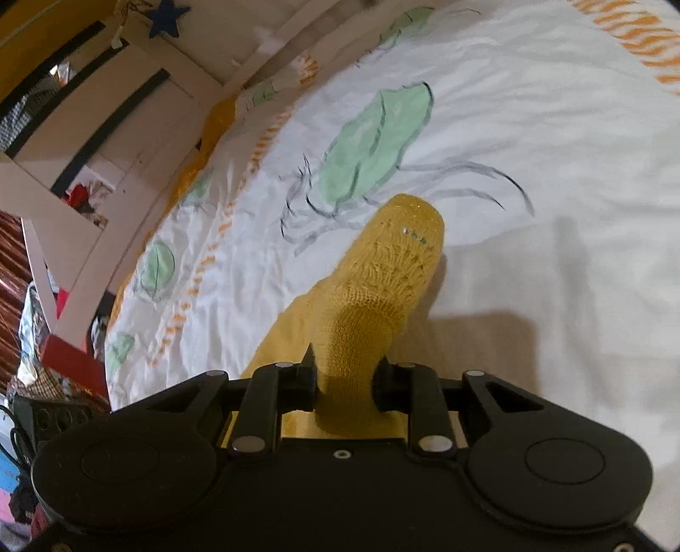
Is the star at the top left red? No, the star at the top left is blue.
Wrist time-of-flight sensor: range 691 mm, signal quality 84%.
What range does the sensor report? The sensor reports a range of 691 mm.
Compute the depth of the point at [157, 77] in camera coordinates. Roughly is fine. ~37 inches
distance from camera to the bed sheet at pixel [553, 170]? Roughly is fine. ~7 inches
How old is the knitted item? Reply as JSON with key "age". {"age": "can't tell from the photo"}
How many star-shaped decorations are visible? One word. One
